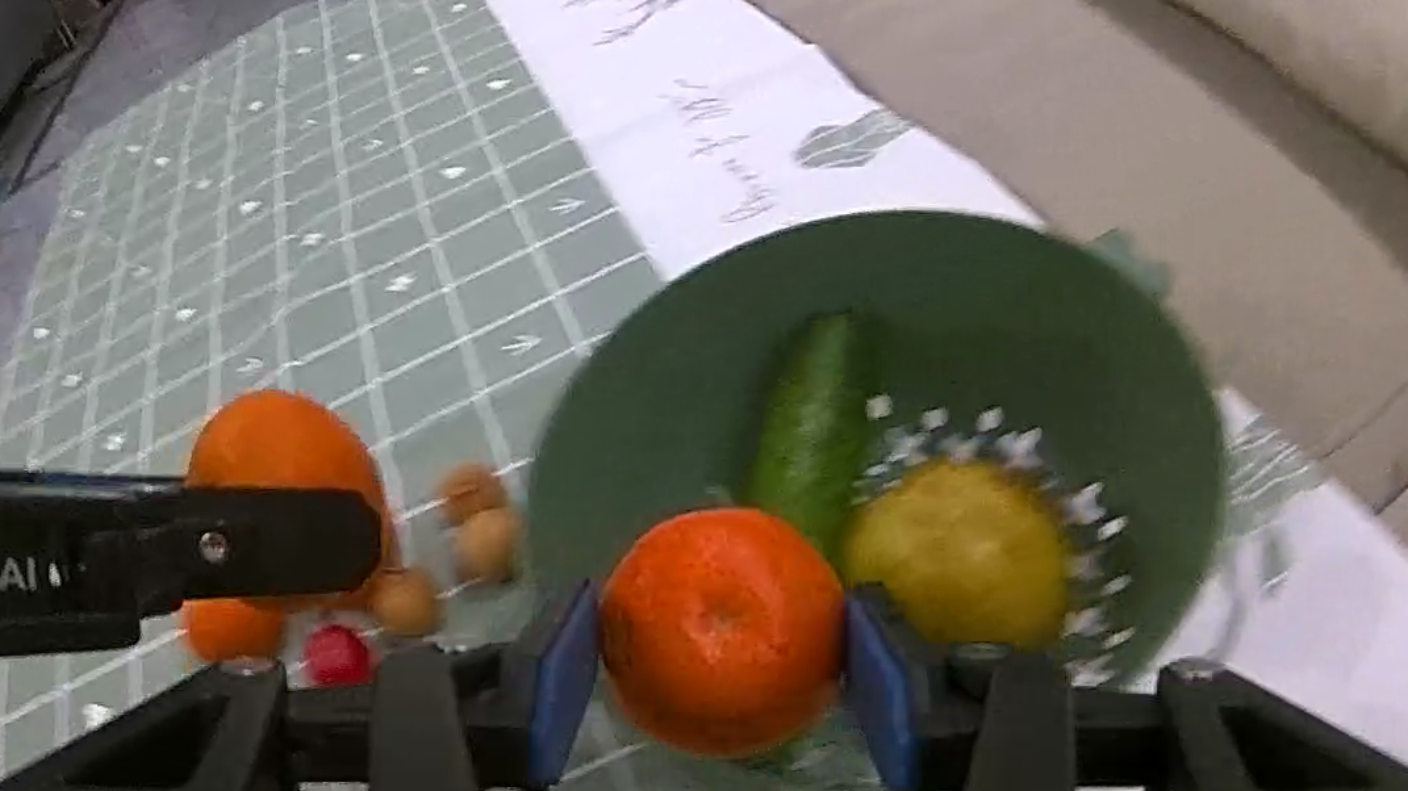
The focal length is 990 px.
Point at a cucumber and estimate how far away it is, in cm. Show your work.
Location: (815, 430)
Edge pixels: (763, 419), (868, 442)
Span in pixels = sqrt((868 - 763)**2 + (442 - 419)**2) = 107 px
Actual span ~ 3.4 cm
Depth = focal length * actual span / span in pixels = 990 * 3.4 / 107 = 31.5 cm
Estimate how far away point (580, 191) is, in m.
0.53
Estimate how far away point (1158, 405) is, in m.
0.27
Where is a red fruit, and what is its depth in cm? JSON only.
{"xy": [333, 656], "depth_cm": 32.5}
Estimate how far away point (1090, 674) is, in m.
0.27
